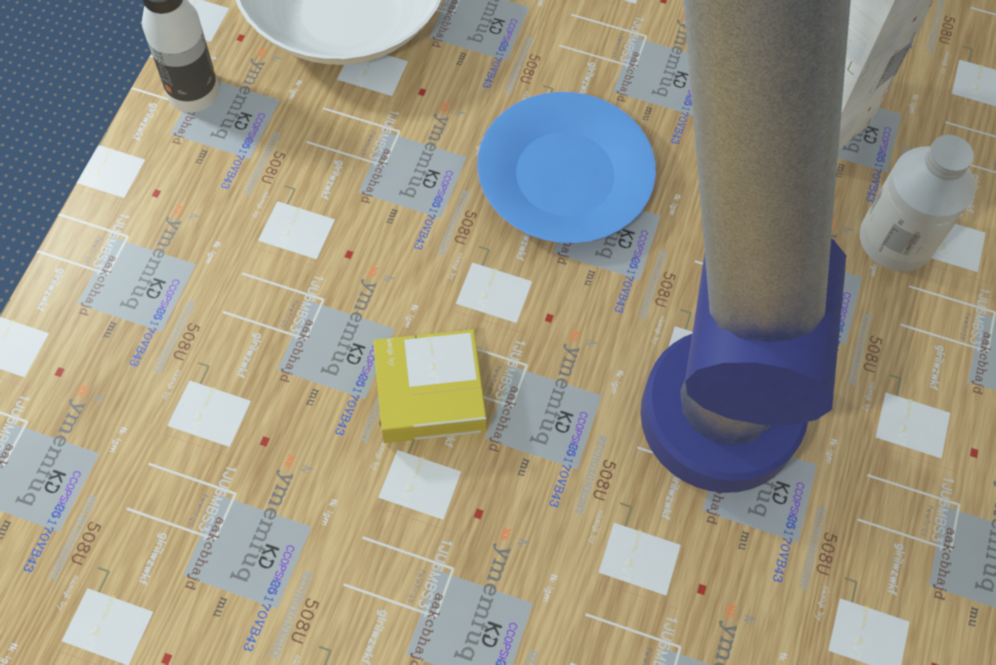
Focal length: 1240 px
Teleop here, how wide is the bottle at pixel 919,204 so I can set the jaws?

The bottle at pixel 919,204 measures 58mm across.

Teleop here, how wide is the box at pixel 429,385 so I can set the jaws?

The box at pixel 429,385 measures 73mm across.

Teleop here, how wide is the plate at pixel 566,167 so I can set the jaws?

The plate at pixel 566,167 measures 141mm across.

